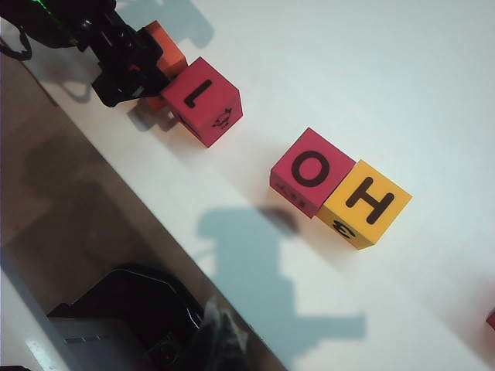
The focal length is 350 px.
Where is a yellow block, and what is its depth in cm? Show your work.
Location: (365, 204)
Edges: (340, 234), (385, 177)
Apparent size = √((385 − 340)² + (234 − 177)²) = 73 px
Actual size ≈ 6.2 cm
Distance = focal length × actual size ÷ apparent size = 350 × 6.2 ÷ 73 = 29.7 cm
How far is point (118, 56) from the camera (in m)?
0.259
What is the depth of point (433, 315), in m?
0.301
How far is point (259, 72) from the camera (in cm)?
37.2
